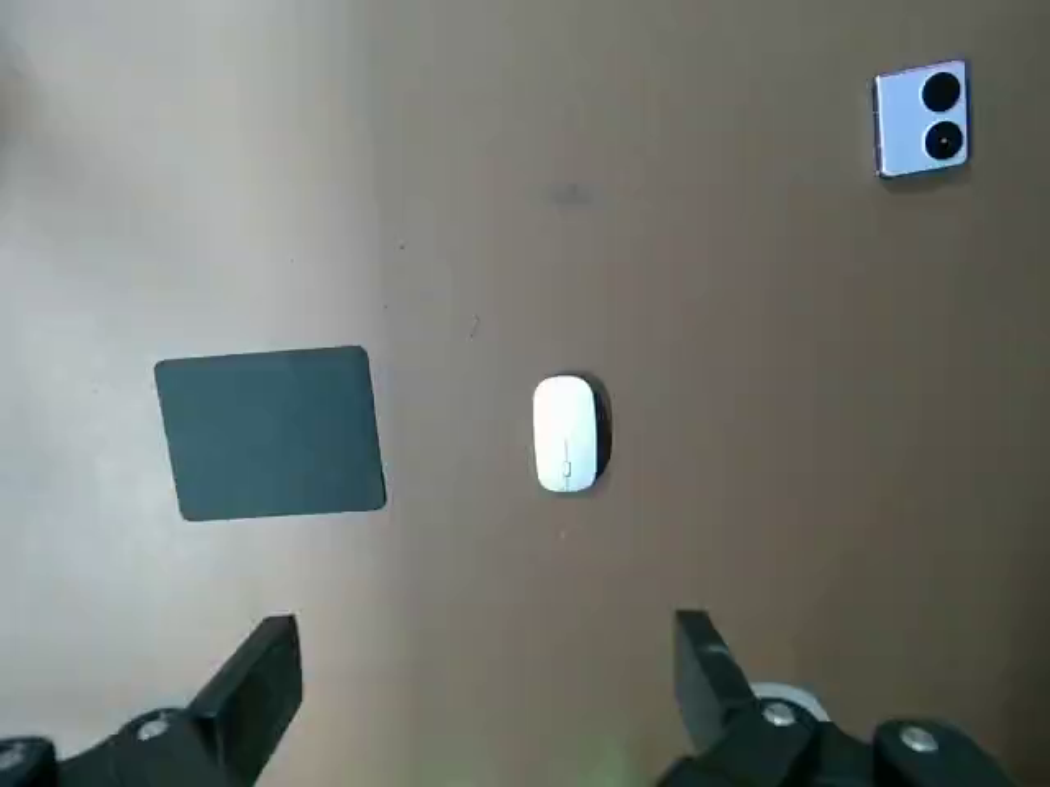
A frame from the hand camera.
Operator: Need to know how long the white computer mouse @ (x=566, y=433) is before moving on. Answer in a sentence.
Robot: Along its longest axis, the white computer mouse @ (x=566, y=433) measures 11.2 cm.
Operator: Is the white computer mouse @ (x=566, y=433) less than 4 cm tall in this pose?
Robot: Yes.
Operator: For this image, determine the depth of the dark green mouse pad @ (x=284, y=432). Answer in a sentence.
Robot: The distance between the lens and the dark green mouse pad @ (x=284, y=432) is 61.4 cm.
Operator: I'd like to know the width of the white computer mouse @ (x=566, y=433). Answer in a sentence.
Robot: The width of the white computer mouse @ (x=566, y=433) is 6.1 cm.
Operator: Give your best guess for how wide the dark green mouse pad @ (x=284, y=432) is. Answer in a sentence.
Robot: For the dark green mouse pad @ (x=284, y=432), the width is 20.5 cm.
